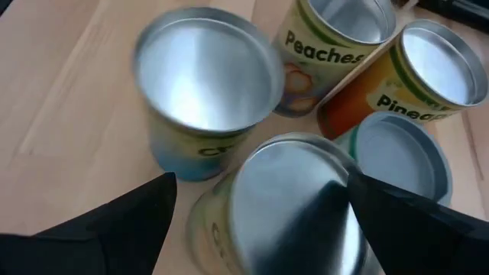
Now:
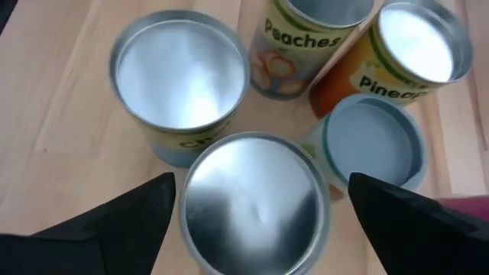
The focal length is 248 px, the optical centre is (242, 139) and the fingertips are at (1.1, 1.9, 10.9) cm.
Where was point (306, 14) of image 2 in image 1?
[335, 28]
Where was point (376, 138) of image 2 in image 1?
[400, 157]
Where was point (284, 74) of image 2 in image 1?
[299, 89]
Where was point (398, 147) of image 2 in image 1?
[419, 168]
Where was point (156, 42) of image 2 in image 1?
[182, 39]
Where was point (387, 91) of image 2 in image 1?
[407, 111]
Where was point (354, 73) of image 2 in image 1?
[372, 92]
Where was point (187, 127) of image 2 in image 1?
[216, 129]
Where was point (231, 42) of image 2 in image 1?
[262, 48]
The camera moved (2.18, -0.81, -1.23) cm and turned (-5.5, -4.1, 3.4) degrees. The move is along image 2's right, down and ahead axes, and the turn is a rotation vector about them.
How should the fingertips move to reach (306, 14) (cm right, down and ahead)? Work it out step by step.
In image 1: (335, 28)
Lens distortion: small
Corrected for the turn = (335, 28) rotated by (5.5, 4.1, -3.4) degrees = (353, -12)
Disparity in x = 353 − 306 = 47 px
Pixels from centre = 353 − 242 = 111 px
Depth = (focal length × move right − pixels from centre × move ahead) / disparity = (248 × 2.18 − 111 × (-1.23)) / 47 = (540.64 − (-136.53)) / 47 = 677.17 / 47 = 14.4 cm
Right of the camera = (x − centre x) × depth / focal length = (306 − 242) × 14.4 / 248 = 3.7 cm
Down from the camera = (y − centre y) × depth / focal length = (14 − 139) × 14.4 / 248 = -7.3 cm
Offset = (right, down, depth) − fingertips = (3.7, -7.3, 14.4) − (1.1, 1.9, 10.9) = (2.6, -9.2, 3.5) cm
Would the fingertips close on that exact spot? no
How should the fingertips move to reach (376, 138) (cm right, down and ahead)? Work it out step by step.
In image 1: (400, 157)
Lens distortion: small
Corrected for the turn = (400, 157) rotated by (5.5, 4.1, -3.4) degrees = (426, 123)
Disparity in x = 426 − 376 = 50 px
Pixels from centre = 426 − 242 = 184 px
Depth = (focal length × move right − pixels from centre × move ahead) / disparity = (248 × 2.18 − 184 × (-1.23)) / 50 = (540.64 − (-226.32)) / 50 = 766.96 / 50 = 15.3 cm
Right of the camera = (x − centre x) × depth / focal length = (376 − 242) × 15.3 / 248 = 8.3 cm
Down from the camera = (y − centre y) × depth / focal length = (138 − 139) × 15.3 / 248 = -0.1 cm
Offset = (right, down, depth) − fingertips = (8.3, -0.1, 15.3) − (1.1, 1.9, 10.9) = (7.2, -2.0, 4.4) cm
Would the fingertips close on that exact spot? no
